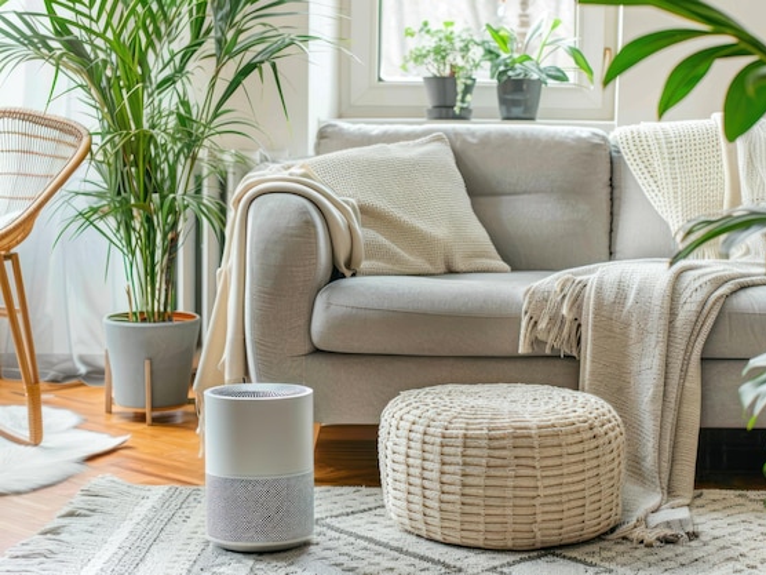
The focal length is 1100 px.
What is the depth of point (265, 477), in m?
1.895
